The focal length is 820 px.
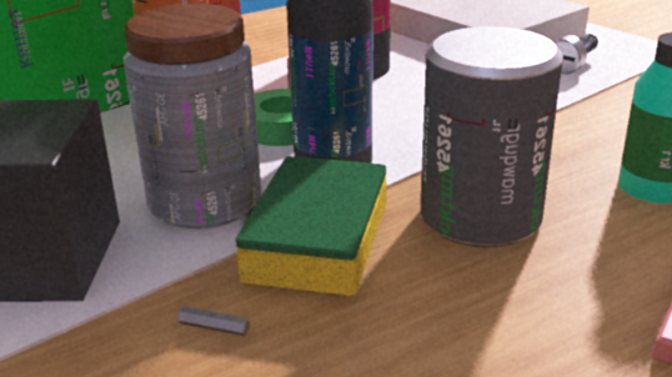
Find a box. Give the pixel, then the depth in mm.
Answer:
[476,4], 785 mm

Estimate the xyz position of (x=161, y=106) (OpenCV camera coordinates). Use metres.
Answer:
(-0.096, -0.045, 0.452)

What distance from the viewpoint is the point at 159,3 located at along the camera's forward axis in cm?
56.0

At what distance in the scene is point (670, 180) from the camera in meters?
0.51

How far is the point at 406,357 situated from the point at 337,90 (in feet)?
0.64

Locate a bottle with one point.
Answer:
(668, 121)

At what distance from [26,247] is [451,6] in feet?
1.62

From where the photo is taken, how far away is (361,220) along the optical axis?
1.456 ft

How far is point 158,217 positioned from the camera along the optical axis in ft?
1.63

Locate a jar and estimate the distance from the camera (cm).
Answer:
(194, 114), 45.3 cm

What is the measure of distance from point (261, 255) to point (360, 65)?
153mm

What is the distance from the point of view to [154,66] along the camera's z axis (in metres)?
0.45

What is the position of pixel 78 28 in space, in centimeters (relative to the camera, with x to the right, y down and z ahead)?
(-19.2, -11.9, 61.3)

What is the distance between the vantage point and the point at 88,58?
2.058 ft

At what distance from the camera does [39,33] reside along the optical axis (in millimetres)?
590

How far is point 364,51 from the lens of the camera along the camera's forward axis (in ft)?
1.70
